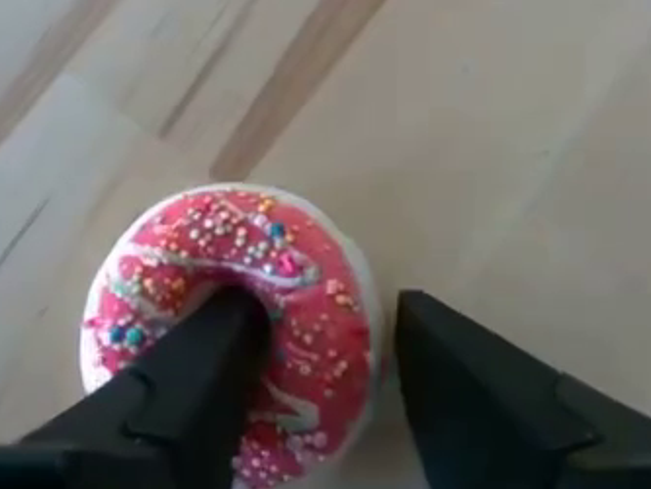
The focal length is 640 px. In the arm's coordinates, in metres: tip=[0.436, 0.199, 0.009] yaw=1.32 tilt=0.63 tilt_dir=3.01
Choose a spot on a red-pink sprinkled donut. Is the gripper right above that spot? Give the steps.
Red-pink sprinkled donut: pixel (315, 325)
Where the gripper would land: (334, 323)
Offset right in the image ~ -0.004 m
Offset up in the image ~ -0.002 m
Image right, in the arm's axes = (cos(yaw), sin(yaw)) = (cos(1.32), sin(1.32)) = (0.248, 0.969)
Image up, in the arm's axes = (-sin(yaw), cos(yaw)) = (-0.969, 0.248)
Move = offset right * image right + offset up * image up = -0.004 * (0.248, 0.969) + (-0.002) * (-0.969, 0.248) = (0.001, -0.004) m
Target = tip + move = (0.436, 0.199) + (0.001, -0.004) = (0.437, 0.195) m
Distance to move = sqrt(0.001**2 + (-0.004)**2) = 0.004 m
Lined up (within 0.02 m)? 0.004 < 0.02, so yes
